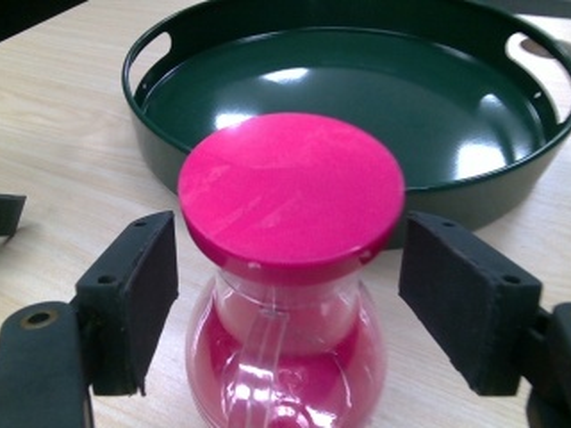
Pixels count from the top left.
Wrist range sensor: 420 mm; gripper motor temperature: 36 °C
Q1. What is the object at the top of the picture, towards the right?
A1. A dark green tray with handles

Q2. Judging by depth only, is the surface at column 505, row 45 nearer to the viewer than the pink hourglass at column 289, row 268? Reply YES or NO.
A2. NO.

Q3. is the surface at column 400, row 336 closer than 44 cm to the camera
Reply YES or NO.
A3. YES.

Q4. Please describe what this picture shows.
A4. A pink hourglass stands between the black fingers of a gripper on a light wooden surface, with a dark green oval tray behind it.

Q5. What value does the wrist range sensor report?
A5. 420 mm

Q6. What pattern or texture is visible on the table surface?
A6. The surface has a pale wood grain.

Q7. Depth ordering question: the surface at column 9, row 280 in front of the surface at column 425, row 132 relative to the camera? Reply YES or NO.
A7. YES.

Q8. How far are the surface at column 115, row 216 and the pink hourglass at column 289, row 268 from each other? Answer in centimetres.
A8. Roughly 20.0 cm.

